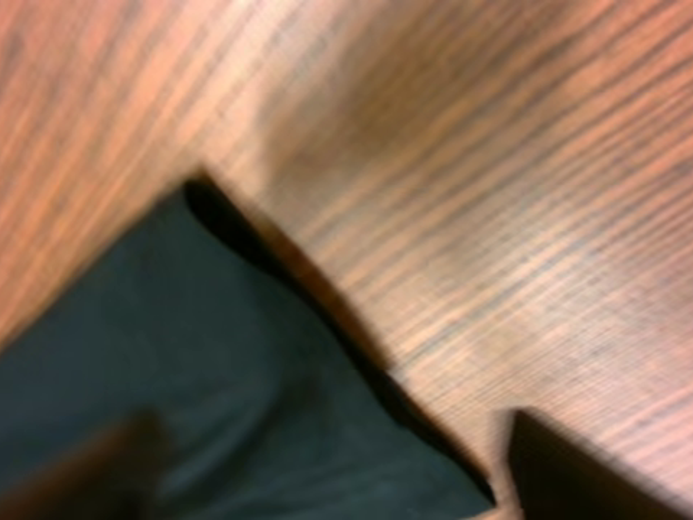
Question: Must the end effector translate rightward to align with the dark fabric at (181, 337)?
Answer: nope

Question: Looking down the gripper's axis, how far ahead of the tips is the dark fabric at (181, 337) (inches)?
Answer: 4.1 in

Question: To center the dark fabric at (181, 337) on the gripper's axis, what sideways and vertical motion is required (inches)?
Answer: 2.7 in to the left / 1.9 in down

